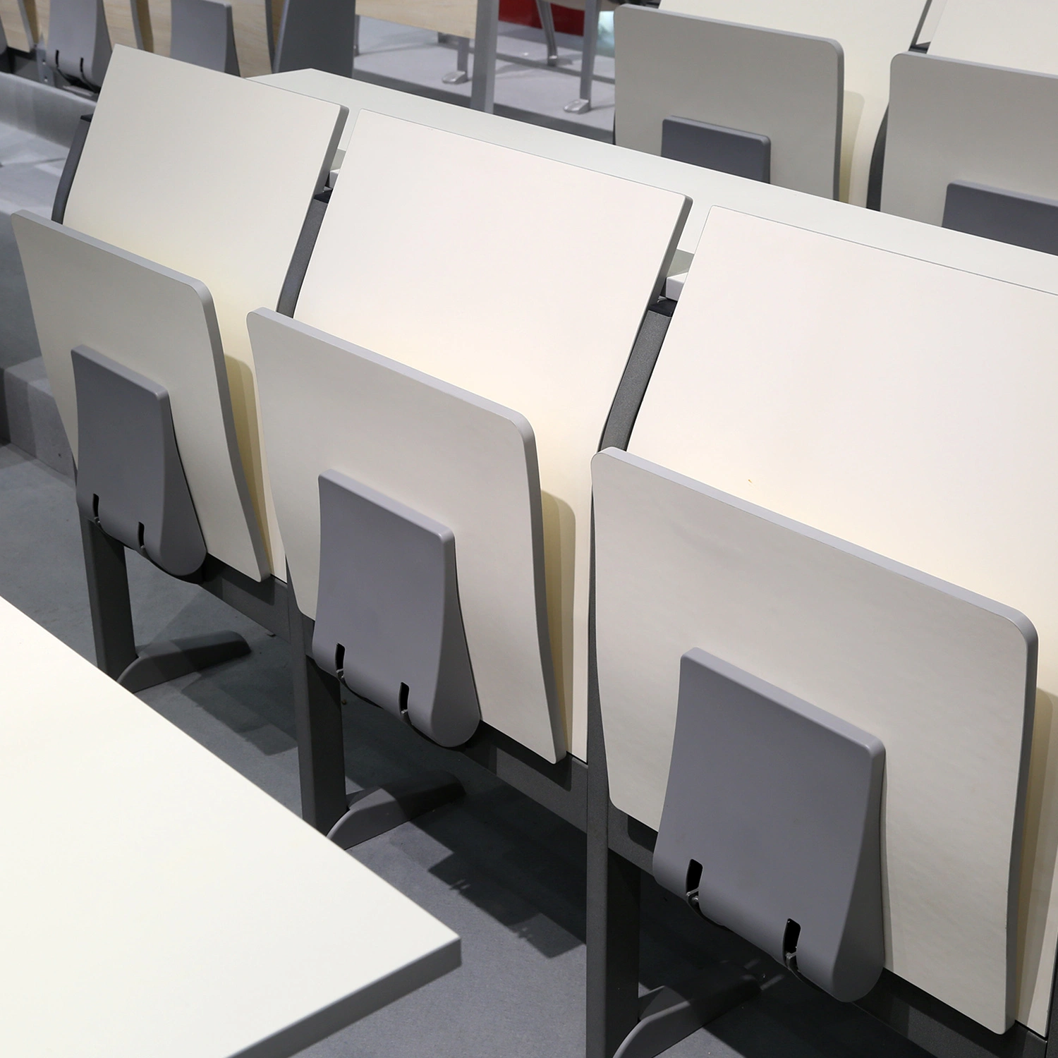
Seen from the camera, which is farther off, pixel (972, 291) or the curved metal foot at (393, 806)? Use a full sentence. Answer: For pixel (972, 291) versus the curved metal foot at (393, 806), the deeper object is the curved metal foot at (393, 806).
Between pixel (506, 545) and the curved metal foot at (393, 806), how far is it in cm? Use a full sentence. Answer: The straight-line distance between the curved metal foot at (393, 806) and pixel (506, 545) is 76 centimetres.
Please report the distance between the lens and the black metal post at (317, 730). Report lengths in cm. Use a full sentence. Answer: The distance between the camera and the black metal post at (317, 730) comes out to 267 centimetres.
